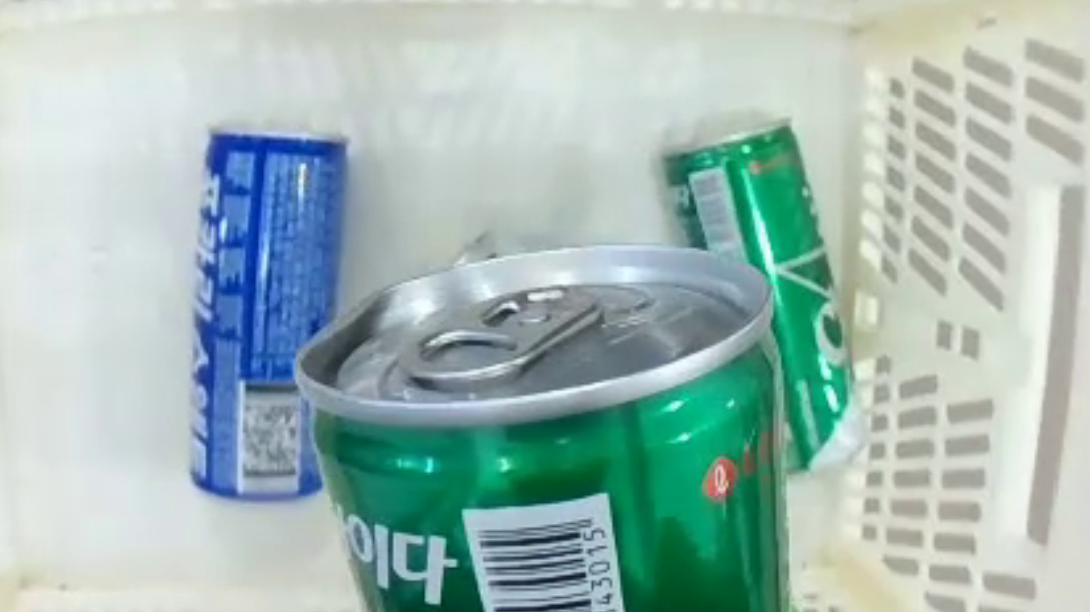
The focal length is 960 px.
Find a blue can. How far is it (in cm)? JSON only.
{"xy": [270, 225], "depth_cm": 31.9}
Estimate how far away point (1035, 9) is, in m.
0.245
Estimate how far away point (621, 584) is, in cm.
9.8
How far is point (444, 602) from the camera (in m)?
0.101
